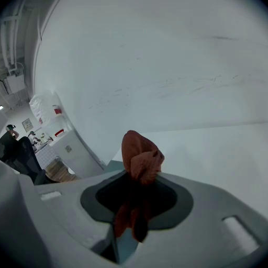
Camera-to-cloth @ (140, 152) range? Answer: about 114 mm
How far apart, point to point, are the spot at pixel (116, 138) and the cloth @ (140, 152)? Answer: about 415 mm
From the camera, how far is the spot at pixel (156, 96)? Answer: about 275 mm
Work out how far the spot at pixel (155, 137) is from the camera's viewpoint. Answer: about 306 mm
Would you say the spot at pixel (118, 169) or the spot at pixel (116, 138) is farther from the camera? Answer: the spot at pixel (116, 138)
What's the camera's distance to the spot at pixel (155, 74)? Answer: about 234 mm
Find the distance between the spot at pixel (155, 156) and the camera. Answer: about 99 mm
I'm wondering how far the spot at pixel (155, 74) is from the spot at pixel (118, 169). Answer: about 337 mm
